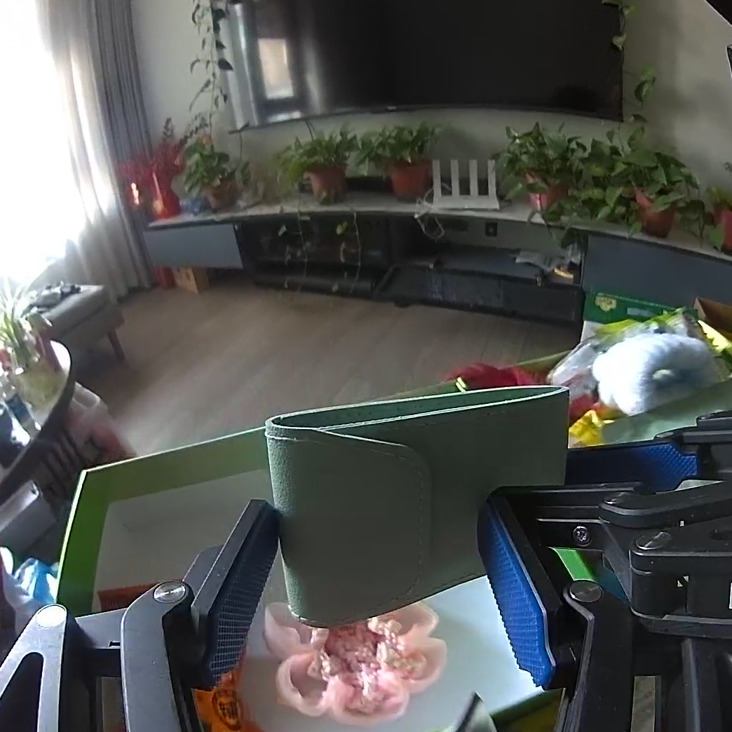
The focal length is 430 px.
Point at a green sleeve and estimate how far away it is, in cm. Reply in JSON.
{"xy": [417, 499], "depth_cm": 10.9}
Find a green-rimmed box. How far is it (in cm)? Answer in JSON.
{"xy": [71, 534], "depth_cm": 20.4}
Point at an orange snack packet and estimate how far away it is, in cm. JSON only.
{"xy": [231, 723], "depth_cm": 15.8}
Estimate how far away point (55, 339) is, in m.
1.24
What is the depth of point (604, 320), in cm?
106.8
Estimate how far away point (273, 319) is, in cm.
169.8
